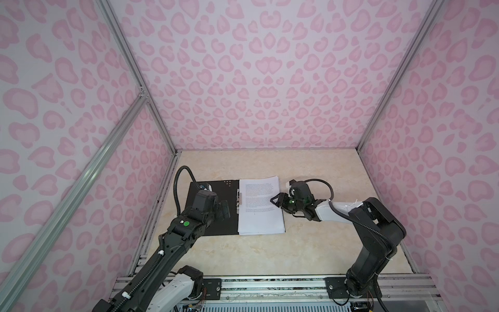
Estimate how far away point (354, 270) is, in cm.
64.0
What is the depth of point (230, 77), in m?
0.927
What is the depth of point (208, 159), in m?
1.202
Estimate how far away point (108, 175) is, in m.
0.755
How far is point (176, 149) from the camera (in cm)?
126.5
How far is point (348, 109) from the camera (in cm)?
105.8
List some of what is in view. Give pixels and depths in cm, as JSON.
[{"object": "aluminium frame strut", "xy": [72, 197], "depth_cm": 56.3}]
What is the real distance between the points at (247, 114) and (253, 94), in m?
0.122
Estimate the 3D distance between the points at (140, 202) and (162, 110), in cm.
49.0
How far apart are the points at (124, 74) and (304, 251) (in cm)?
108.2
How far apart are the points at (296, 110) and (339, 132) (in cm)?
32.0
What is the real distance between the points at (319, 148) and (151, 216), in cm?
105.1
